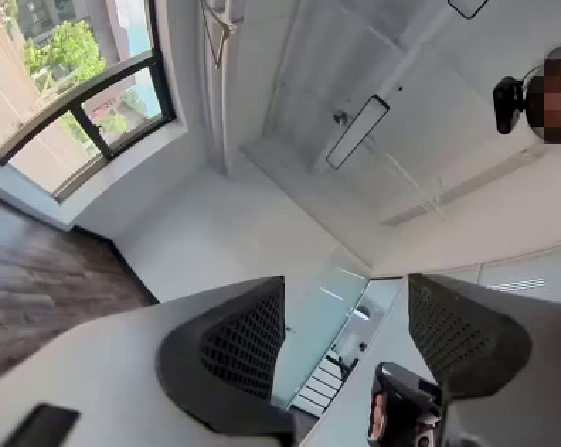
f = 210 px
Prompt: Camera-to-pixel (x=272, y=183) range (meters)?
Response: Pixel (x=272, y=183) sits about 3.30 m away.

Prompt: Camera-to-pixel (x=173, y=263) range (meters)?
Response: Pixel (x=173, y=263) sits about 2.81 m away.

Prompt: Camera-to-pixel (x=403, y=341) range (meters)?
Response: Pixel (x=403, y=341) sits about 1.75 m away.

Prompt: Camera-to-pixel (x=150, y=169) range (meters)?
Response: Pixel (x=150, y=169) sits about 2.30 m away.

